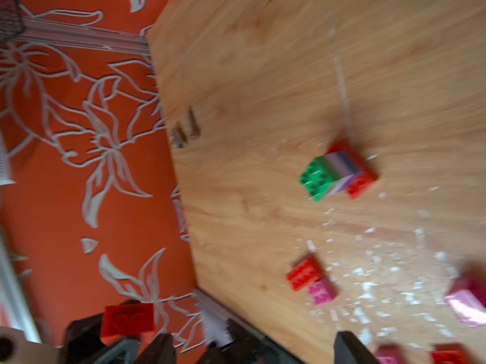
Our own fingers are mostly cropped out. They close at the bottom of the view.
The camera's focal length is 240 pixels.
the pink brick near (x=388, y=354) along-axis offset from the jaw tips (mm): 136
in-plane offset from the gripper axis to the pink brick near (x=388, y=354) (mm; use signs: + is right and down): (171, 205)
